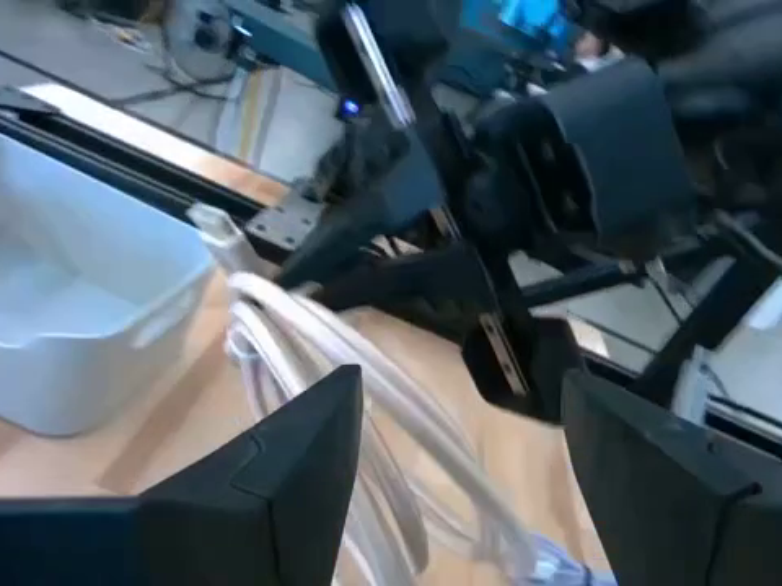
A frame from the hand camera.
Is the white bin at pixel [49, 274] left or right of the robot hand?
Left
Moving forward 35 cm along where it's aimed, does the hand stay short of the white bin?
No
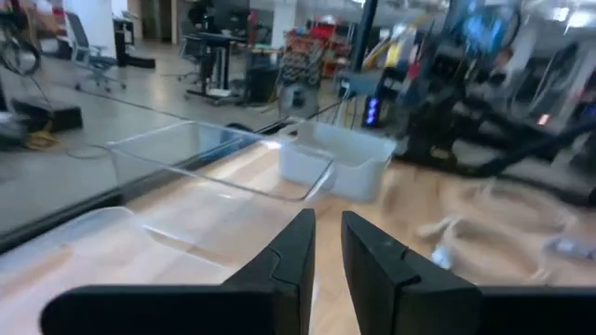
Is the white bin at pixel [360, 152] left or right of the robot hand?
Right
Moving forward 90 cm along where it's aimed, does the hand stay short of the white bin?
No
